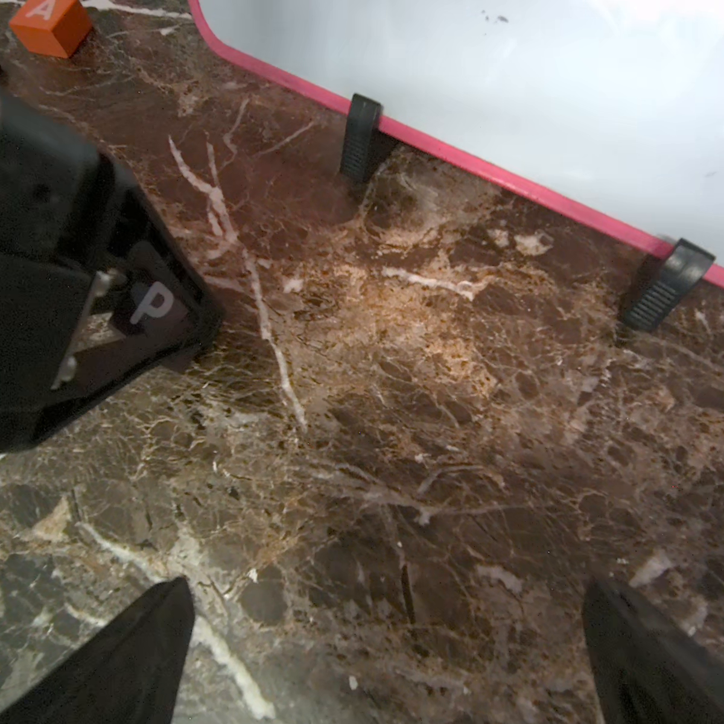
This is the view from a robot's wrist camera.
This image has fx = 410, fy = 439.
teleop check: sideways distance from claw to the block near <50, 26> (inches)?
Left: 7.5 inches
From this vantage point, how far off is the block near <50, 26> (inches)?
9.1 inches
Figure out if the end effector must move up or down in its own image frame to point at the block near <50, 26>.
Up
